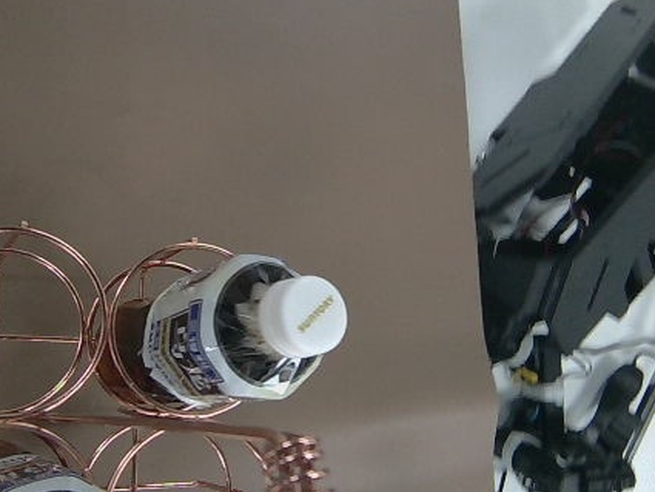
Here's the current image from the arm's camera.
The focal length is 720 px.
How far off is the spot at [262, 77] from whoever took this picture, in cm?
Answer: 58.3 cm
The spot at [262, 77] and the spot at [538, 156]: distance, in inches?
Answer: 10.6 in
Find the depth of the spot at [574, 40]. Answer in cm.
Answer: 91.2 cm
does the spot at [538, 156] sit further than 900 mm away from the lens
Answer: no
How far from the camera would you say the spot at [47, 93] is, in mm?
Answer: 496 mm
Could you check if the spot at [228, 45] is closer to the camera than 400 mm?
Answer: no
